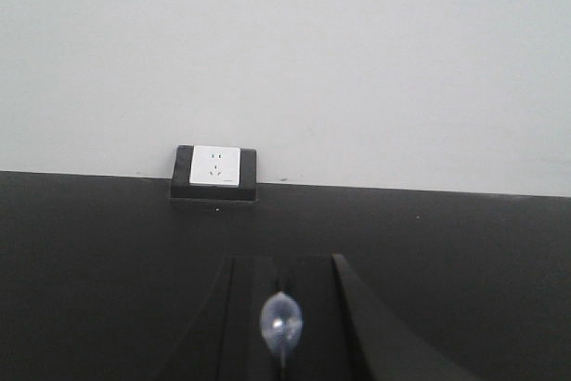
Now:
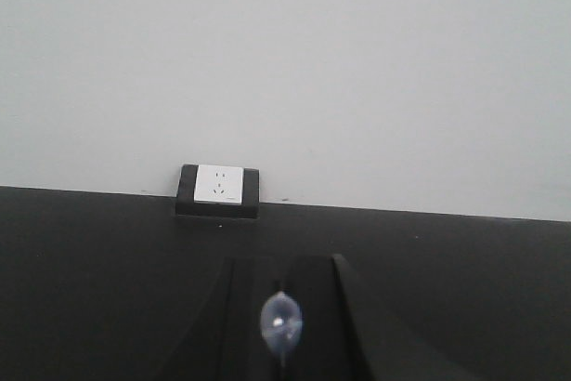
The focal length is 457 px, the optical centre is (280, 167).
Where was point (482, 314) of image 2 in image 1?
[484, 299]
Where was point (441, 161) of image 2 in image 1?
[443, 138]
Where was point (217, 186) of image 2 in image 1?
[214, 168]
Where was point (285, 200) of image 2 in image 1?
[284, 180]
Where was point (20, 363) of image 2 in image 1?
[13, 362]
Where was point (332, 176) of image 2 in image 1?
[332, 155]
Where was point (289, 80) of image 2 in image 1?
[286, 56]
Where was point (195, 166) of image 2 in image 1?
[190, 147]
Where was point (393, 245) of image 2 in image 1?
[394, 227]
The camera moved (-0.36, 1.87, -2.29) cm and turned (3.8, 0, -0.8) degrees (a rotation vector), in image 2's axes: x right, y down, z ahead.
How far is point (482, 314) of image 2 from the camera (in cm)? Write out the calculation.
In image 1: (484, 299)
Lens distortion: small
With the camera's turn undone = (484, 299) rotated by (-3.8, 0, 0.8) degrees = (486, 335)
Shift in y = 335 − 314 = 21 px
Pixels from centre = 335 − 167 = 168 px
Depth = (focal length × move down − pixels from centre × move ahead) / shift = (457 × 1.87 − 168 × (-2.29)) / 21 = (854.59 − (-384.72)) / 21 = 1239.31 / 21 = 59.0 cm
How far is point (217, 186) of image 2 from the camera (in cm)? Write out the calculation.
In image 1: (214, 168)
Lens distortion: small
With the camera's turn undone = (214, 168) rotated by (-3.8, 0, 0.8) degrees = (214, 197)
Shift in y = 197 − 186 = 11 px
Pixels from centre = 197 − 167 = 30 px
Depth = (focal length × move down − pixels from centre × move ahead) / shift = (457 × 1.87 − 30 × (-2.29)) / 11 = (854.59 − (-68.7)) / 11 = 923.29 / 11 = 83.9 cm
